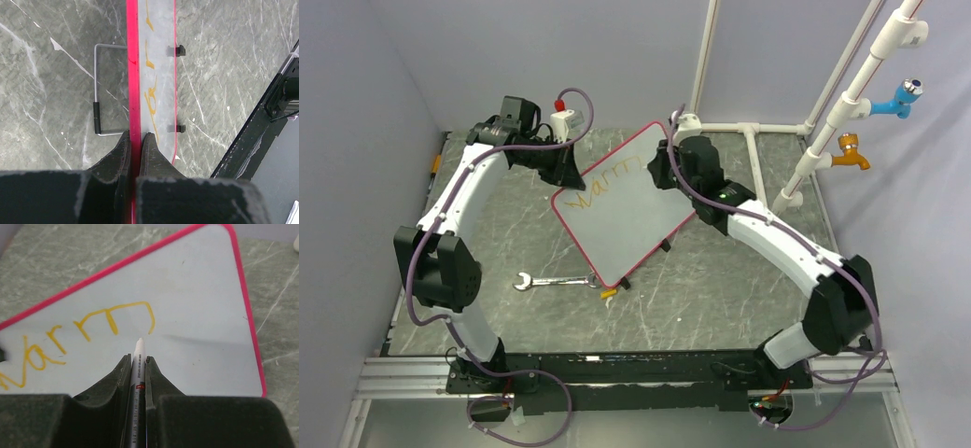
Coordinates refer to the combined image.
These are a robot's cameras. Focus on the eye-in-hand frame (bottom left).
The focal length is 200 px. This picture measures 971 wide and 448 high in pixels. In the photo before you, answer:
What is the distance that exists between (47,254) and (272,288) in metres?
0.57

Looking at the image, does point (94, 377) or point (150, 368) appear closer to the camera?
point (150, 368)

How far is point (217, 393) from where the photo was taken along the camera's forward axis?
0.930 ft

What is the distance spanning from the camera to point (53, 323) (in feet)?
0.68

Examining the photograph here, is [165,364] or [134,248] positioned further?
[134,248]

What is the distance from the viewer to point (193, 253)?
0.641ft

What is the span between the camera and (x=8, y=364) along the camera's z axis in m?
0.22

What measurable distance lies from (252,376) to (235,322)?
93 millimetres

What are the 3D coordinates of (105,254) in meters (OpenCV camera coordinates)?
(-0.114, -0.206, 0.512)

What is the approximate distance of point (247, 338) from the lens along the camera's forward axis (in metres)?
0.25

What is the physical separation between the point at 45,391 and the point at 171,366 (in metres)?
0.15

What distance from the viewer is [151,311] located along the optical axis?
0.706 ft

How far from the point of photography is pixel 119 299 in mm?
205

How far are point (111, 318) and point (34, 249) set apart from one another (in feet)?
1.72

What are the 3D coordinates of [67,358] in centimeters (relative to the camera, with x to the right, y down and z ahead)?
(-9.2, 2.5, 22.5)

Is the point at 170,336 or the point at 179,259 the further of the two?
the point at 170,336

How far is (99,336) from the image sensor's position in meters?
0.22
